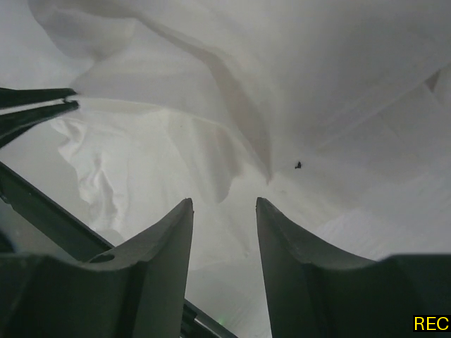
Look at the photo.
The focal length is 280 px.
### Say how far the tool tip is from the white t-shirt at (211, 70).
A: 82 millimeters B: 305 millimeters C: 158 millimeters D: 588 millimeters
A: 82 millimeters

